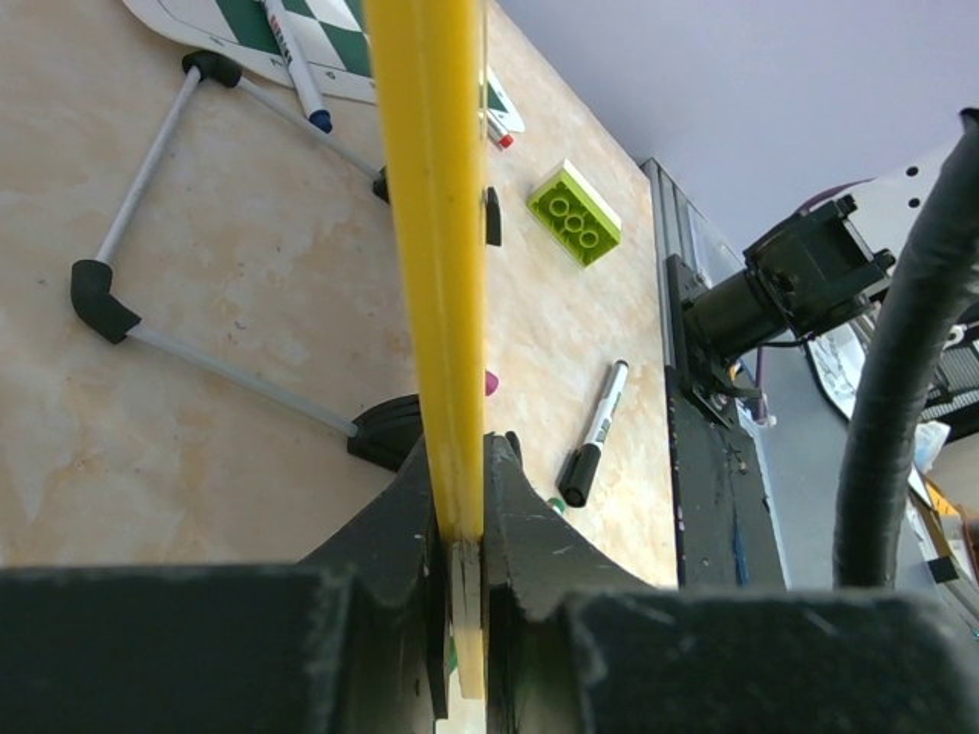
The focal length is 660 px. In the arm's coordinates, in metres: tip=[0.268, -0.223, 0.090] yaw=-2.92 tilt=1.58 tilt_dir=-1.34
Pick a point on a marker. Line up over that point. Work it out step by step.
Marker: pixel (306, 84)
Where the gripper would land: (280, 572)
Gap right in the image: about -0.042 m (measured parallel to the ground, though from here the point appears right of the landing spot)
Gap up in the image: about 0.231 m
Image right, in the arm's axes = (cos(yaw), sin(yaw)) = (cos(-2.92), sin(-2.92)) = (-0.976, -0.220)
Image up, in the arm's axes = (-sin(yaw), cos(yaw)) = (0.220, -0.976)
Move = gap right * image right + gap up * image up = -0.042 * (-0.976, -0.220) + 0.231 * (0.220, -0.976) = (0.092, -0.216) m
Target = tip + move = (0.268, -0.223) + (0.092, -0.216) = (0.360, -0.439) m
Distance to move = sqrt(0.092^2 + (-0.216)^2) = 0.235 m
Already lined up (within 0.02 m)? 0.235 >= 0.02, so no
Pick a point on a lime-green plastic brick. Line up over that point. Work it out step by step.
Lime-green plastic brick: pixel (568, 205)
Where the gripper would land: (280, 572)
Gap right in the image: about 0.152 m
Gap up in the image: about 0.307 m
Image right, in the arm's axes = (cos(yaw), sin(yaw)) = (cos(-2.92), sin(-2.92)) = (-0.976, -0.220)
Image up, in the arm's axes = (-sin(yaw), cos(yaw)) = (0.220, -0.976)
Move = gap right * image right + gap up * image up = 0.152 * (-0.976, -0.220) + 0.307 * (0.220, -0.976) = (-0.081, -0.333) m
Target = tip + move = (0.268, -0.223) + (-0.081, -0.333) = (0.187, -0.556) m
Distance to move = sqrt((-0.081)^2 + (-0.333)^2) = 0.343 m
Already lined up (within 0.02 m)? 0.343 >= 0.02, so no
